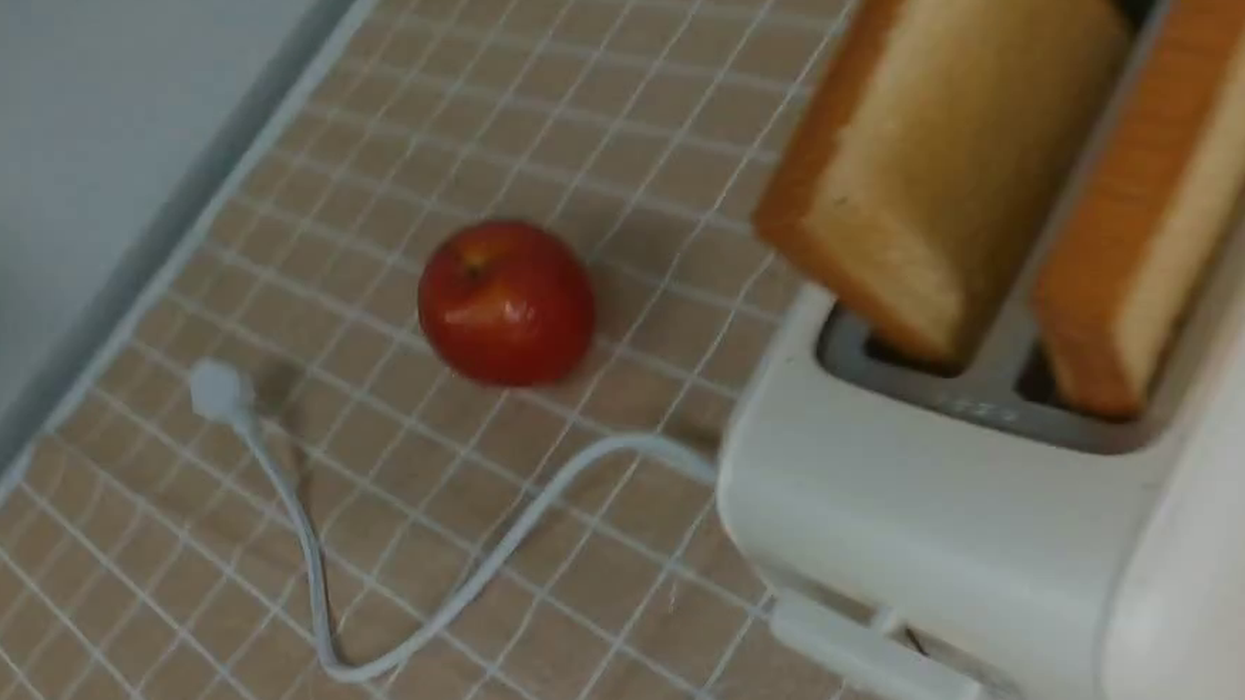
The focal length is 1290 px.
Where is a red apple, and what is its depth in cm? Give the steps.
Pixel: (502, 288)
Edge pixels: (419, 303), (594, 303)
Size in the image = 594 - 419 = 175 px
True size ≈ 8.0 cm
Depth = focal length × true size / size in the image = 1290 × 8.0 / 175 = 59.0 cm
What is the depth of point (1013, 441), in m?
0.293
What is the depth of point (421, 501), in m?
0.627
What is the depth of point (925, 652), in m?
0.319
